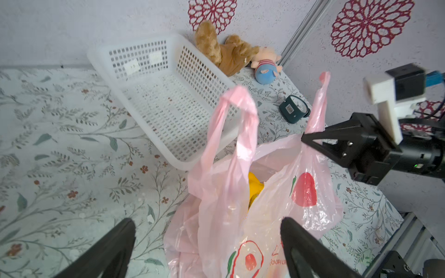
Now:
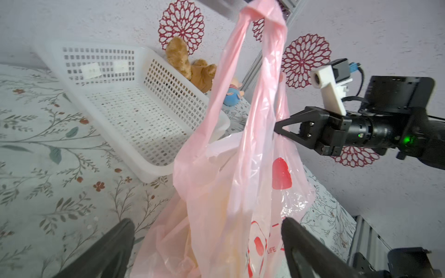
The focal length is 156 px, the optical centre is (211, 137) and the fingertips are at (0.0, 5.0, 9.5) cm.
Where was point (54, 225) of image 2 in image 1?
[117, 196]
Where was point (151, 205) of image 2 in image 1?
[182, 186]
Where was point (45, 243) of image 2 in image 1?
[114, 208]
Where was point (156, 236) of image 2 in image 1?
[184, 214]
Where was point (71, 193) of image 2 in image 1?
[126, 174]
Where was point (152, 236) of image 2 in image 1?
[181, 213]
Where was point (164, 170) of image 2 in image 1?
[189, 166]
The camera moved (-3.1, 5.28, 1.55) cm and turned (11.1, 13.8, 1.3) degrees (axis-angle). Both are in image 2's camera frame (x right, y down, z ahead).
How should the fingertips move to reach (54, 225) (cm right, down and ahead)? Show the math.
In image 1: (117, 196)
Lens distortion: small
Without the rotation = (117, 196) rotated by (-11.1, -13.8, -1.3) degrees = (41, 256)
Shift in y = 256 - 225 = 31 px
Pixels from centre = 256 - 137 = 119 px
Depth = (focal length * move down - pixels from centre * move ahead) / shift = (156 * 5.28 - 119 * 1.55) / 31 = (823.68 - 184.45) / 31 = 639.23 / 31 = 20.6 cm
Right of the camera: about -20.9 cm
Down from the camera: about 11.0 cm
From the fingertips = (right, down, depth) - fingertips = (-20.9, 11.0, 20.6) - (0.0, 5.0, 9.5) = (-20.9, 6.0, 11.1) cm
Would closing now pinch that exact spot? no
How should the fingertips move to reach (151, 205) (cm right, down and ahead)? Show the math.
In image 1: (182, 186)
Lens distortion: small
Without the rotation = (182, 186) rotated by (-11.1, -13.8, -1.3) degrees = (137, 229)
Shift in y = 229 - 205 = 24 px
Pixels from centre = 229 - 137 = 92 px
Depth = (focal length * move down - pixels from centre * move ahead) / shift = (156 * 5.28 - 92 * 1.55) / 24 = (823.68 - 142.6) / 24 = 681.08 / 24 = 28.4 cm
Right of the camera: about -11.0 cm
Down from the camera: about 11.7 cm
From the fingertips = (right, down, depth) - fingertips = (-11.0, 11.7, 28.4) - (0.0, 5.0, 9.5) = (-11.0, 6.7, 18.9) cm
Would closing now pinch that exact spot? no
